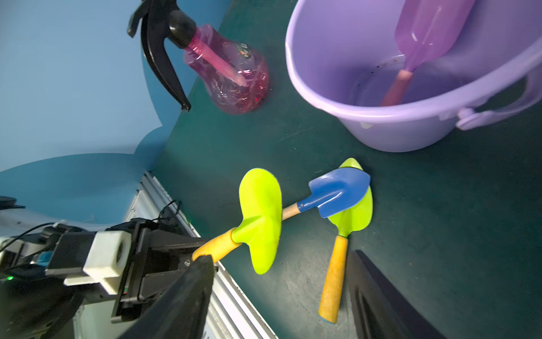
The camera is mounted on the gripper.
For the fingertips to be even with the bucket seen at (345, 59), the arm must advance 270 mm.
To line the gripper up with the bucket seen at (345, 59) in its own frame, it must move 87 mm up.
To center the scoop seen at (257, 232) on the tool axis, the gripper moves 22 mm left and 78 mm down.
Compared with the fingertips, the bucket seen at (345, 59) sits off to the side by 109 mm right.
